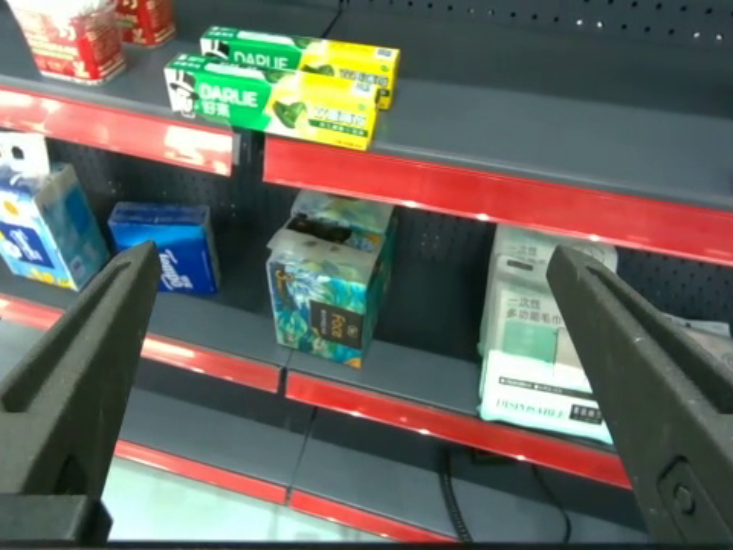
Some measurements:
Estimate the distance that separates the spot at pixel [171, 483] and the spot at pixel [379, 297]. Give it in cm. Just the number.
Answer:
68.3
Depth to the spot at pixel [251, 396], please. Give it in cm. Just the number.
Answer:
102.0
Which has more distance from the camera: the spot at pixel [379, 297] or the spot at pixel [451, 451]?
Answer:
spot at pixel [451, 451]
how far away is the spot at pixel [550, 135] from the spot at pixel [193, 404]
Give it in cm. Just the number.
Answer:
83.9
